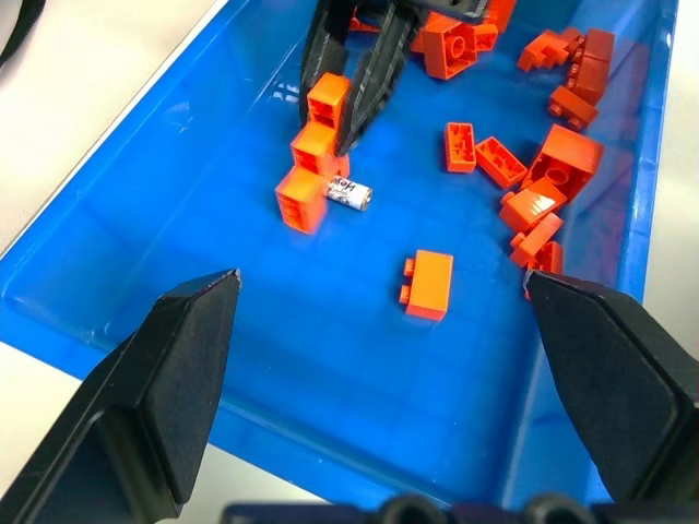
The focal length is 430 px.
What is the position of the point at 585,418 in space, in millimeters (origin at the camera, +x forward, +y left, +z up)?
(78, -43, -28)

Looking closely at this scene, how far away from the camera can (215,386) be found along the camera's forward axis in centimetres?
8.5

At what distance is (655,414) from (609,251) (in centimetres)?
13.9

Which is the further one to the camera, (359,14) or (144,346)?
(359,14)

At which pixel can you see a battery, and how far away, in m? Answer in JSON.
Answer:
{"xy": [350, 192], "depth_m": 0.231}

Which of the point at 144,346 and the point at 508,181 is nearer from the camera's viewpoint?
the point at 144,346

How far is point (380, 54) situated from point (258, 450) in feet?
0.55

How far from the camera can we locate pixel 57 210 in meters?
0.17

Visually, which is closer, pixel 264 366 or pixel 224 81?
pixel 264 366

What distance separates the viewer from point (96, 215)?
0.18 meters

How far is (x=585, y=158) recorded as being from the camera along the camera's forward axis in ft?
0.74

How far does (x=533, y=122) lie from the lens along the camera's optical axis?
272 millimetres

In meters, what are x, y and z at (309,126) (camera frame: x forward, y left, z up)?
(0.210, 0.019, 0.068)

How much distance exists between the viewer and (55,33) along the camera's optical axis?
29.3 centimetres

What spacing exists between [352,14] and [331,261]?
12.3 centimetres

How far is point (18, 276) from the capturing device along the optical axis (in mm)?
160

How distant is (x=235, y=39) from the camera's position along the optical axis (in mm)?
232
